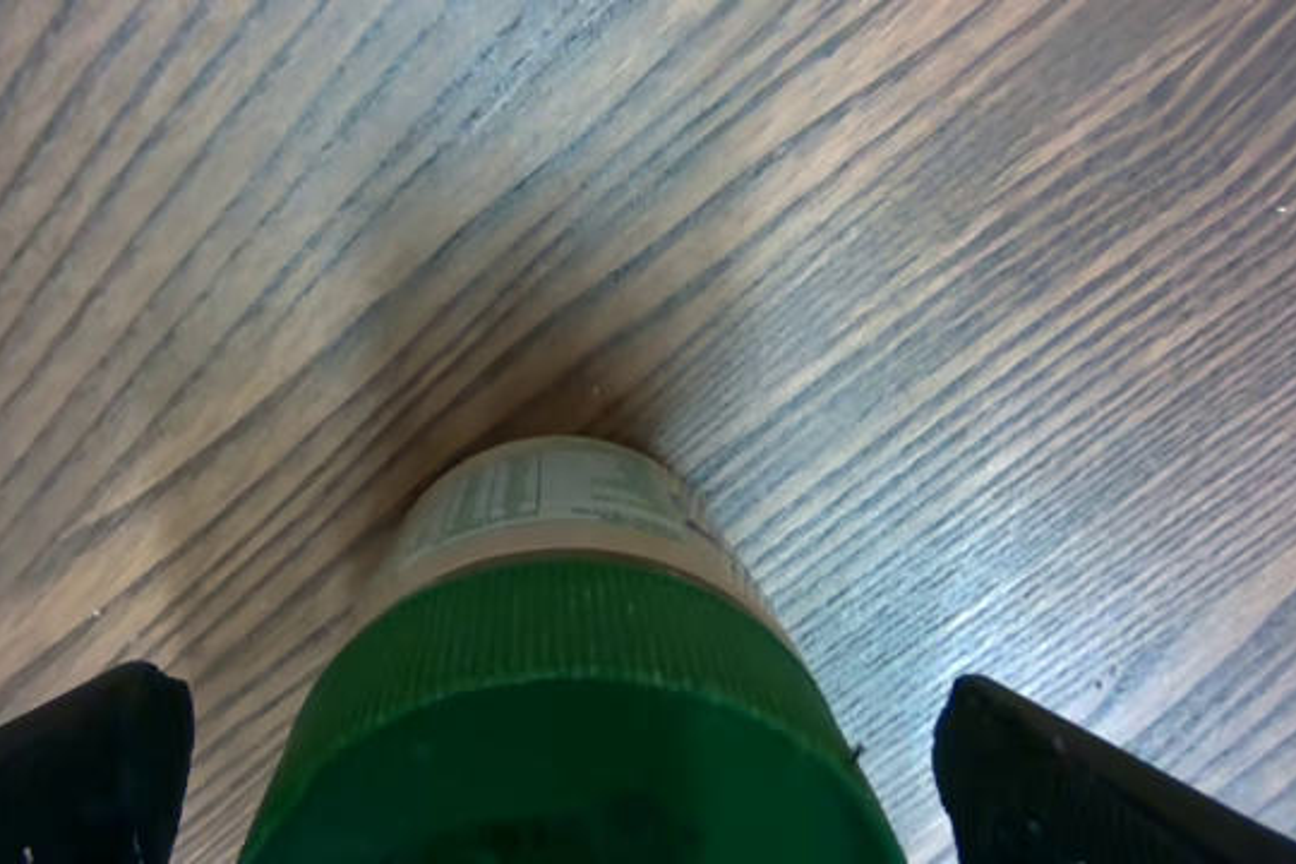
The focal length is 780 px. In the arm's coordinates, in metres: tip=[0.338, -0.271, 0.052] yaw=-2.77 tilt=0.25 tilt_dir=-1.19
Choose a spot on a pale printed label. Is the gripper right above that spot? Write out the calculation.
Pale printed label: pixel (548, 490)
Spot straight below the gripper: (550, 546)
Error right in the picture ≈ 0.000 m
Error up in the picture ≈ 0.022 m
Picture right, in the arm's axes = (cos(yaw), sin(yaw)) = (cos(-2.77), sin(-2.77)) = (-0.932, -0.363)
Picture up, in the arm's axes = (-sin(yaw), cos(yaw)) = (0.363, -0.932)
Move = error right × picture right + error up × picture up = 0.000 × (-0.932, -0.363) + 0.022 × (0.363, -0.932) = (0.008, -0.021) m
Goal = tip + move = (0.338, -0.271) + (0.008, -0.021) = (0.346, -0.292) m
Distance to move = √(0.008² + (-0.021)²) = 0.022 m
Lined up (within 0.02 m)? 0.022 ≥ 0.02, so no
